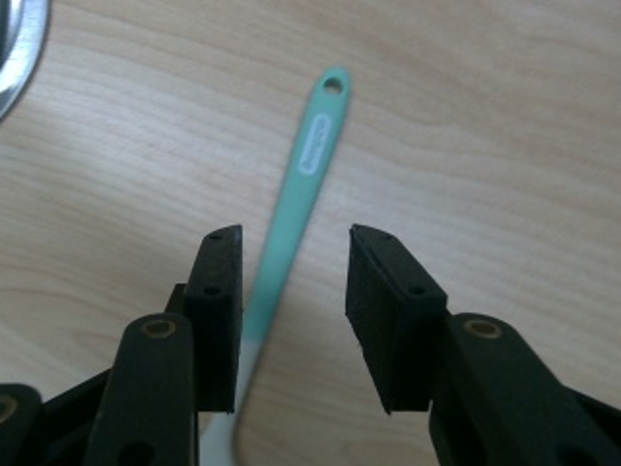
| the teal handle span across | 1.3 cm |
